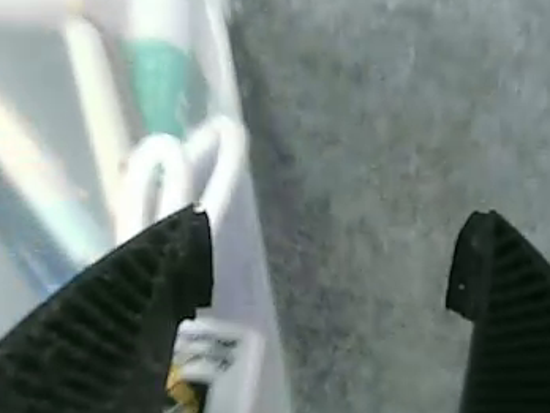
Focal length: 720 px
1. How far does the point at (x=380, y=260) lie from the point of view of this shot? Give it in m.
0.265 m
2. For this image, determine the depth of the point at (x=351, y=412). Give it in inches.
11.2 in
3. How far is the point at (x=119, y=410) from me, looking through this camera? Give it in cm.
9.1 cm
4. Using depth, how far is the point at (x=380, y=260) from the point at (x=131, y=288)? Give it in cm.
16.5 cm
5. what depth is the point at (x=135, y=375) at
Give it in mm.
97 mm
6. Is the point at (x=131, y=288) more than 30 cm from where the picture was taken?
no
